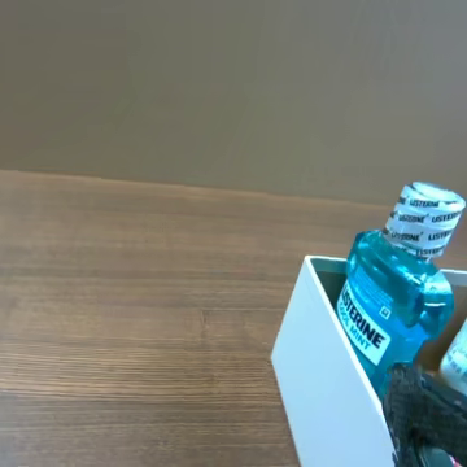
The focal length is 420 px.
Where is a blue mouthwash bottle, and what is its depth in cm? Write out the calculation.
Pixel: (396, 304)
Endpoints: (346, 276), (453, 301)
Apparent size = √((453 - 346)² + (301 - 276)²) = 110 px
True size ≈ 6.1 cm
Distance = focal length · true size / apparent size = 420 · 6.1 / 110 = 23.3 cm
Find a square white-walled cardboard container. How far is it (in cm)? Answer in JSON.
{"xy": [330, 397], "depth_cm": 23.4}
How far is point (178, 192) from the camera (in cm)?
59.9
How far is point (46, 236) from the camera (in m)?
0.458
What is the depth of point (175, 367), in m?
0.324
